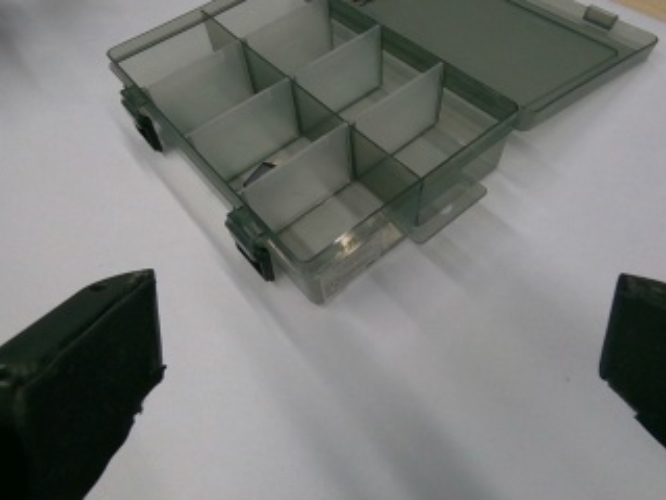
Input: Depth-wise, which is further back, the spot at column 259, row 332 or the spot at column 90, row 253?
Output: The spot at column 90, row 253 lies farther out.
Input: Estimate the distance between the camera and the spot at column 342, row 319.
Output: Approximately 207 millimeters.
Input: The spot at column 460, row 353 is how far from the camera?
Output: About 193 millimeters.
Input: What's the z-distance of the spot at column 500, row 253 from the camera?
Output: It's roughly 217 millimeters from the lens.
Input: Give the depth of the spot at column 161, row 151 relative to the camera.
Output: 269 millimeters or so.
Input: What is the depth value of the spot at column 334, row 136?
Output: Estimated at 212 millimeters.
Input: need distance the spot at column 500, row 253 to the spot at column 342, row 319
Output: Somewhere around 83 millimeters.
